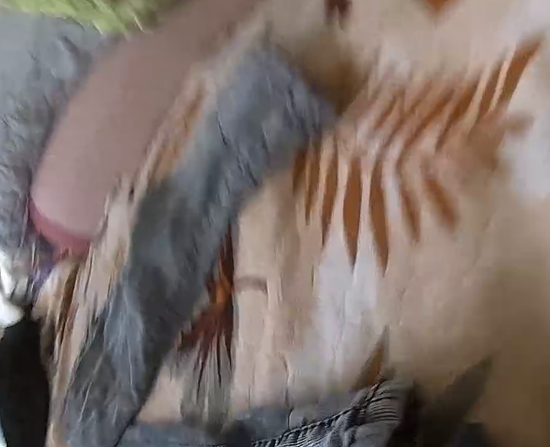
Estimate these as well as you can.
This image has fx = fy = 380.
Question: Could you work out the distance between the point at x=139, y=42 and the point at x=177, y=67?
A: 75 mm
B: 8 mm
C: 17 mm
D: 36 mm
Answer: A

Question: How far off is the point at x=177, y=67 from whoever took this picture?
A: 2317 mm
B: 1109 mm
C: 531 mm
Answer: C

Question: Give me the range from the camera to the point at x=266, y=17.
A: 180 mm
B: 386 mm
Answer: B

Question: How far apart are the point at x=104, y=412 and the point at x=325, y=209 in real space, point to point?
A: 107 mm
B: 577 mm
C: 188 mm
D: 329 mm
Answer: D

Question: how much deeper in the frame is the point at x=104, y=412 than the point at x=325, y=209
A: 222 mm
B: 146 mm
Answer: B

Question: Is the point at x=139, y=42 farther from the camera than the point at x=408, y=349?
A: Yes
B: No
Answer: A

Question: Guess how far the point at x=191, y=77 is from the lens.
A: 333 mm
B: 525 mm
Answer: B

